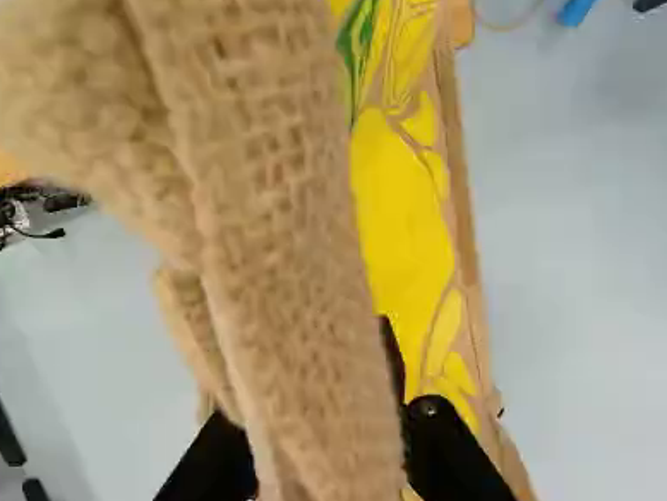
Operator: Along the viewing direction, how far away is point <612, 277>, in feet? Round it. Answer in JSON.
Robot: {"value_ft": 4}
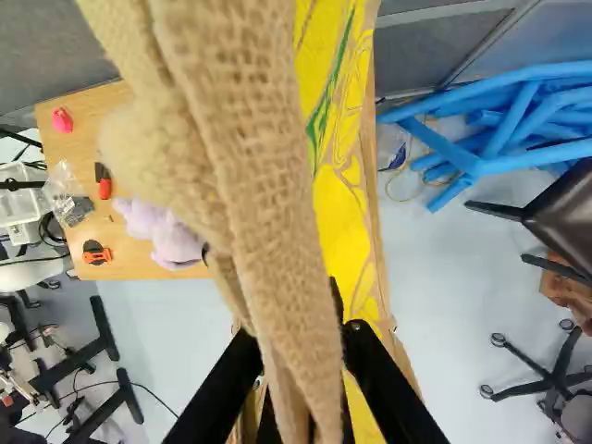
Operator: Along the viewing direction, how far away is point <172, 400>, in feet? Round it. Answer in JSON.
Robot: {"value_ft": 6}
